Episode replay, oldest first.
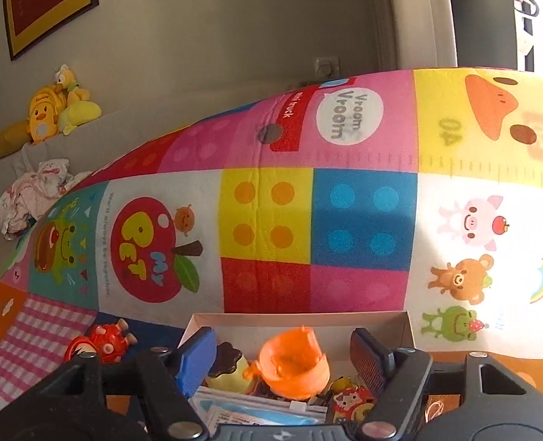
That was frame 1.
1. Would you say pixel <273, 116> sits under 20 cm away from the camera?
No
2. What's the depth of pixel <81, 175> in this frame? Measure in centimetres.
96.7 cm
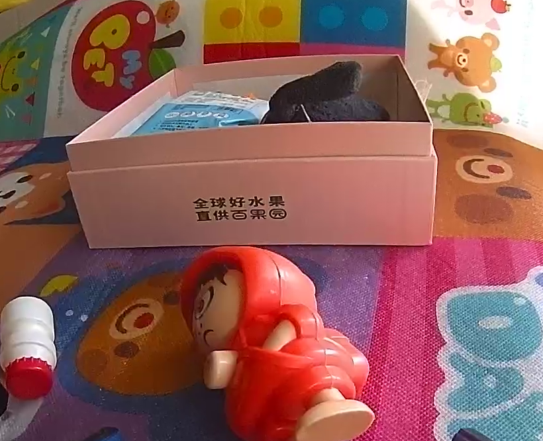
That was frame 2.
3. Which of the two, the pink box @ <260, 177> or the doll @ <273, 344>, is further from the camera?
The pink box
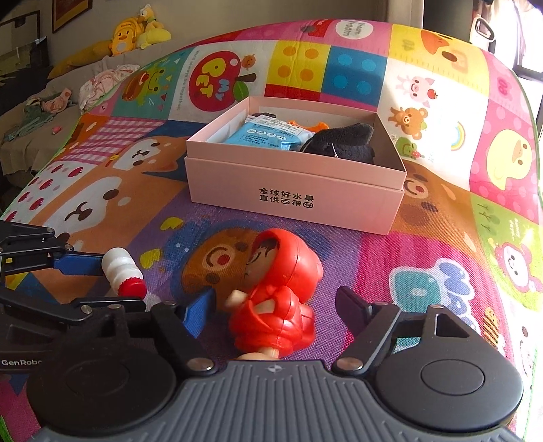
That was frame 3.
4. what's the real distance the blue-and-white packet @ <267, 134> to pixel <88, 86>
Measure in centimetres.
123.3 cm
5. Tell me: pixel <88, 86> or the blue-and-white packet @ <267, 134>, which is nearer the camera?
The blue-and-white packet @ <267, 134>
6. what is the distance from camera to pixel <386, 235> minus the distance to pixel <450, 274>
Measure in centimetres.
3.9 cm
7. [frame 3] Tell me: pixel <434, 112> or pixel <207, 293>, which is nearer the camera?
Pixel <207, 293>
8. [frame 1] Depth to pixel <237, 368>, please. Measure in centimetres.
25.8 cm
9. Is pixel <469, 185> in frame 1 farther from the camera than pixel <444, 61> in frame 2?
No
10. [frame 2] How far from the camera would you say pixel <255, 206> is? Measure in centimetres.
25.8 cm
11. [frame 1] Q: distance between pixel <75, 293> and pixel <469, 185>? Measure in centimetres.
53.1 cm
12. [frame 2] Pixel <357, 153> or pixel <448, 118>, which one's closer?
Pixel <357, 153>
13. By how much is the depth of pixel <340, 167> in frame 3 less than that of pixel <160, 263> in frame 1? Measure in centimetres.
18.5 cm
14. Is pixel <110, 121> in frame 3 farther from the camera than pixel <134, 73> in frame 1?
No
